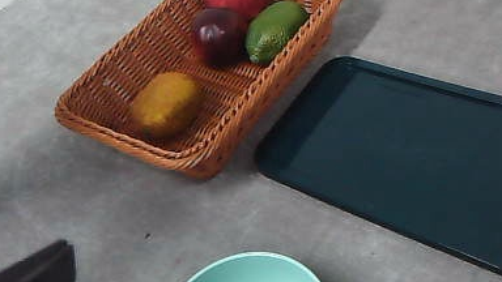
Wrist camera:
Drag the dark teal rectangular tray at (460, 169) horizontally toward the nearest side edge of the frame. Which of its sides is at the front, left or right?
Answer:
right
If this image were displayed normally, would the dark teal rectangular tray at (460, 169) show up on the right or left half?
Answer:
right
If the green fruit at (277, 22) were used as a stand-in for the size of the dark teal rectangular tray at (460, 169), would that overestimate or underestimate the size of the dark teal rectangular tray at (460, 169)?
Answer:
underestimate
To photograph it on a seamless paper sweep, which of the dark teal rectangular tray at (460, 169) or the green fruit at (277, 22) would need the longer sheet?
Answer:
the dark teal rectangular tray
